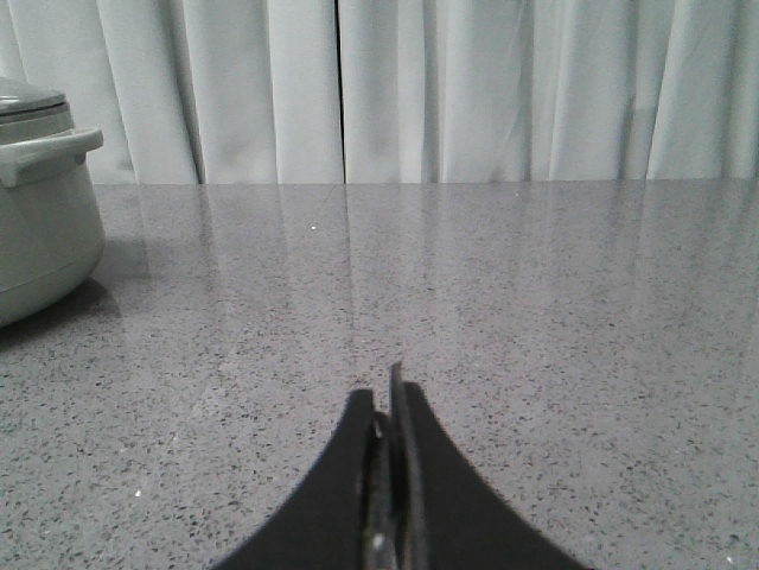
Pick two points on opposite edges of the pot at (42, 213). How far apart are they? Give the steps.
Real span ≈ 14.4 cm
Edges: (52, 90), (52, 303)
Apparent span = 303 − 90 = 213 px
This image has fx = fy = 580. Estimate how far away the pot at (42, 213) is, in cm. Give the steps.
Depth = focal length × real span / apparent span = 580 × 14.4 / 213 = 39.2 cm
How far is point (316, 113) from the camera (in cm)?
74.5
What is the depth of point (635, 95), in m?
0.72
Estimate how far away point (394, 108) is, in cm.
74.4
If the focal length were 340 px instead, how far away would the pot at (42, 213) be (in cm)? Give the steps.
Depth = focal length × real span / apparent span = 340 × 14.4 / 213 = 23.0 cm
